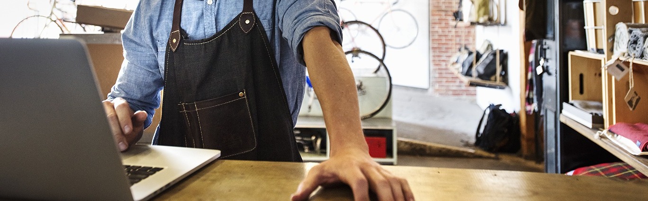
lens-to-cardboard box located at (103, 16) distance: 441 cm
